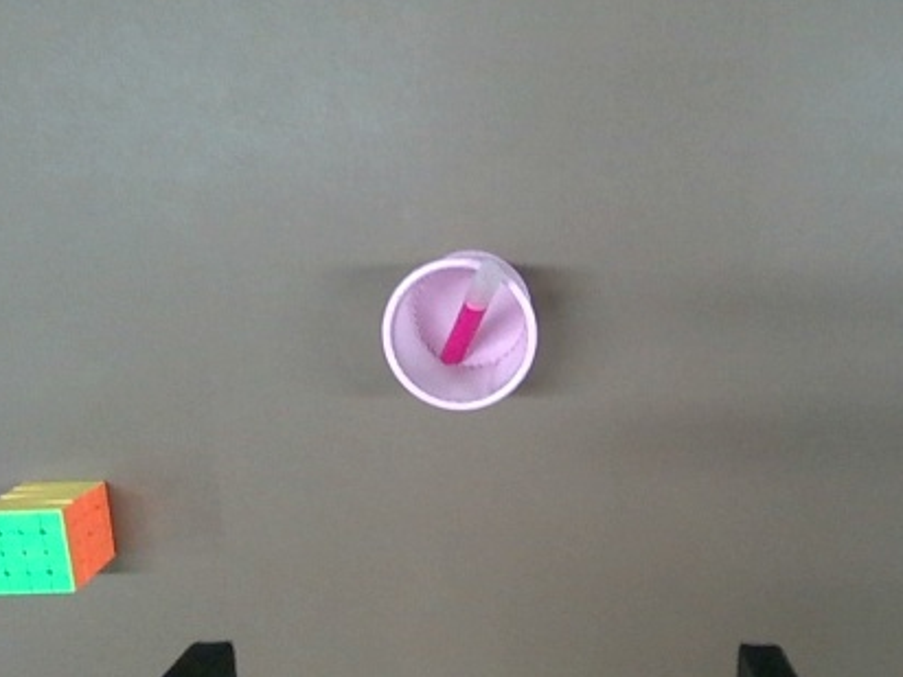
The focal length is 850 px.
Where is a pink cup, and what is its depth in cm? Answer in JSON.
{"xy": [439, 294], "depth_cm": 57.1}
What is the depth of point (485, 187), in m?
0.570
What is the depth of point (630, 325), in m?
0.591
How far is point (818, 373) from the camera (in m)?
0.600
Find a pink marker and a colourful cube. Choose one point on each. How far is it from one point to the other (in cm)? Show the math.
Pink marker: at (487, 277), depth ≈ 47.7 cm
Colourful cube: at (44, 535), depth ≈ 55.9 cm
Difference in the image plane ≈ 34.0 cm
Depth difference = 55.9 - 47.7 = 8.2 cm
Distance = √(difference in the image plane² + depth difference²) = √(34.0² + 8.2²) = 35.0 cm
